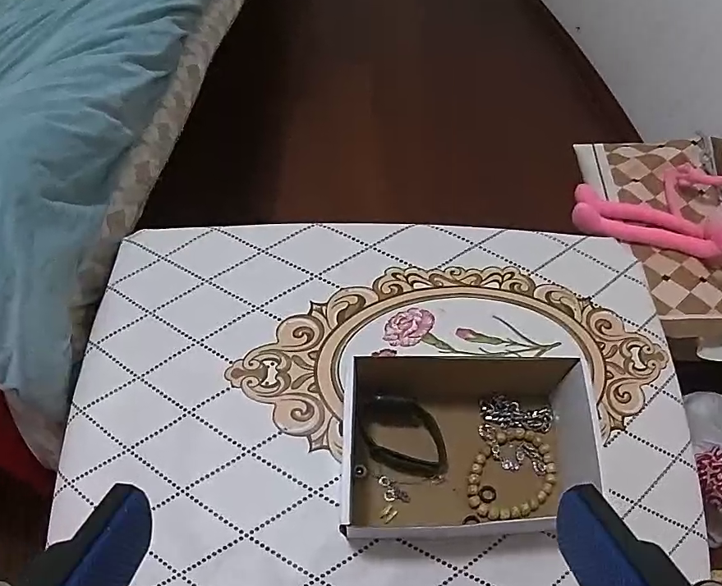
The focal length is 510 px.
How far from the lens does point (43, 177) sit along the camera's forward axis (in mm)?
402

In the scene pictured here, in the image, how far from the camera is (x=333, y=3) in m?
1.85

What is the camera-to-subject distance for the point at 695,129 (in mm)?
977

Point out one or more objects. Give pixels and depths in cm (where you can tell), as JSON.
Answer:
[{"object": "white cardboard box", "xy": [454, 528], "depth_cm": 28.6}, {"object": "wooden bead bracelet", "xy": [512, 482]}, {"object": "black band", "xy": [402, 437]}, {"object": "silver chain", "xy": [516, 417]}]

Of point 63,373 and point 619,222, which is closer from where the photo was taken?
point 63,373

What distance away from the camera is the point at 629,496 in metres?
0.36

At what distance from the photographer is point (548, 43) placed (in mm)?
1714

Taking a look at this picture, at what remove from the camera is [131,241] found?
0.51m

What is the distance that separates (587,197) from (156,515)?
84.2cm

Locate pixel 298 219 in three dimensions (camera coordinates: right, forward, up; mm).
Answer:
(-140, 1131, 168)

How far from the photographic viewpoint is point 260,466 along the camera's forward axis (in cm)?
37.3

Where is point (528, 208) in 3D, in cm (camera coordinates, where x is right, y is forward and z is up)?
(40.7, 117.3, 21.2)

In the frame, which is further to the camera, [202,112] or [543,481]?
[202,112]

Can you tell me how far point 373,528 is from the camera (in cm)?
28.4

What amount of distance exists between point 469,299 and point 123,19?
2.007 feet

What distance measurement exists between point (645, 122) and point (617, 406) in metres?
1.15

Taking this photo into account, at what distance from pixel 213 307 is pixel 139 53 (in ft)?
1.29

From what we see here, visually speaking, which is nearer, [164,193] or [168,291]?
[168,291]
